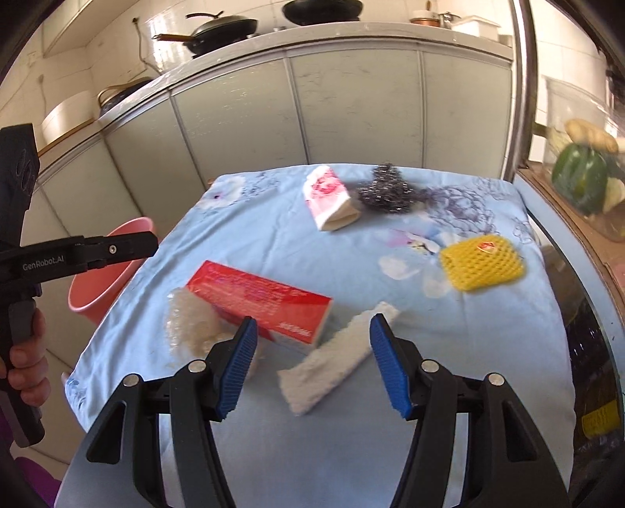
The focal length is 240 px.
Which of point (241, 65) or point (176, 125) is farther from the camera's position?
point (176, 125)

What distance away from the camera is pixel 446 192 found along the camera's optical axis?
0.262m

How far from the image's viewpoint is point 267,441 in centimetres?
12.4

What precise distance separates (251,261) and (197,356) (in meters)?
0.125

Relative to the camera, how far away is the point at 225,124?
25.42 inches

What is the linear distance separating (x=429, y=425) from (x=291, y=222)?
0.262 metres

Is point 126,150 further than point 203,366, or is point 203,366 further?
point 126,150

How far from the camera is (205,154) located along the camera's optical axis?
2.347 feet

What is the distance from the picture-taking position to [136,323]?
0.684 feet

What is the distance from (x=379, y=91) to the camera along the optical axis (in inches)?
22.48

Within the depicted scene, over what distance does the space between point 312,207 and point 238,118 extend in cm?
56.4

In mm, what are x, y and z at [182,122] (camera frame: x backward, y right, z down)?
(-622, -439, -452)

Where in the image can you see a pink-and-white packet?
(328, 199)

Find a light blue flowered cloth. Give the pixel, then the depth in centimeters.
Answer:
[274, 254], 25.3 centimeters

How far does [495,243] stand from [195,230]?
14.41 inches

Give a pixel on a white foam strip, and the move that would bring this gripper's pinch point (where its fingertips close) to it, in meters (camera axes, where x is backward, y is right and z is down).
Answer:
(336,360), offset (-0.021, 0.014, 0.032)

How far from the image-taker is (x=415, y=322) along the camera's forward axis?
17.3 centimetres

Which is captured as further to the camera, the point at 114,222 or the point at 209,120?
the point at 114,222

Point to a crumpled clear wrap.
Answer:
(191, 324)

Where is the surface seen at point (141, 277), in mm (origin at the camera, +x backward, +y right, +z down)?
(-257, -227, 26)

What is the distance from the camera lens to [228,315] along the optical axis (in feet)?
0.600

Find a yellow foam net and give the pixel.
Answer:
[483, 264]

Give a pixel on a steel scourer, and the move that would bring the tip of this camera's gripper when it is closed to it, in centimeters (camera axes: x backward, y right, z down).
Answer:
(387, 192), offset (-12.1, 8.0, -10.9)
